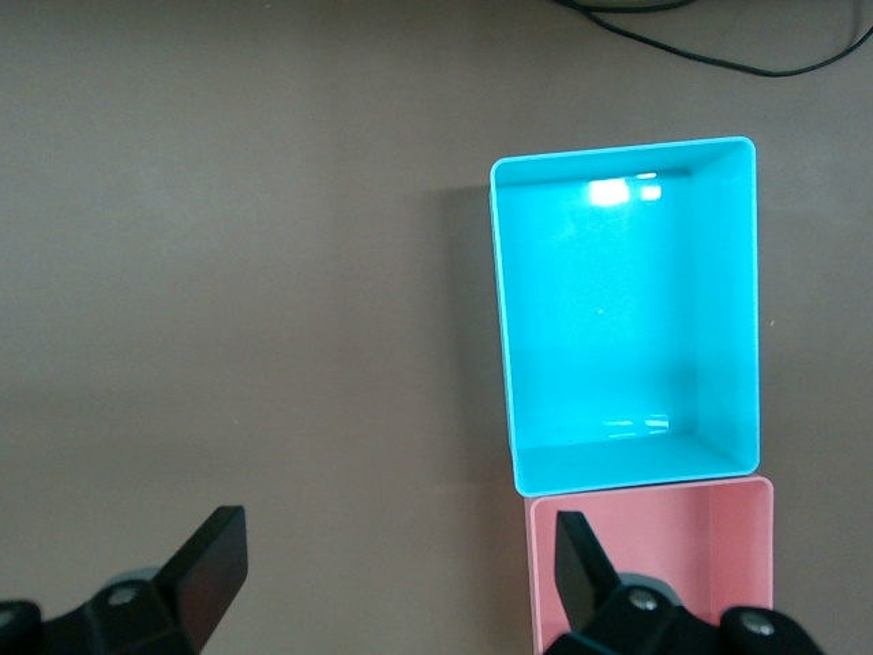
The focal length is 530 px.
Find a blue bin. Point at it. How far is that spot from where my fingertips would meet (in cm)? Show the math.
Where the fingertips would meet: at (405, 521), depth ≈ 16.4 cm
Blue bin: at (625, 246), depth ≈ 58.8 cm
Forward = object depth − fingertip depth = 58.8 − 16.4 = 42.4 cm
Right of the fingertips ≈ 21.8 cm
Down from the fingertips ≈ -15.3 cm
Total distance = √(forward² + right² + down²) = √(42.4² + 21.8² + (-15.3)²) = 50.1 cm
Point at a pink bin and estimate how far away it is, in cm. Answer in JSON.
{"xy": [699, 535], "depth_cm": 62.0}
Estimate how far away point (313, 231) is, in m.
0.58
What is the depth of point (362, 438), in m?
0.61
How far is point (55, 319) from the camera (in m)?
0.59
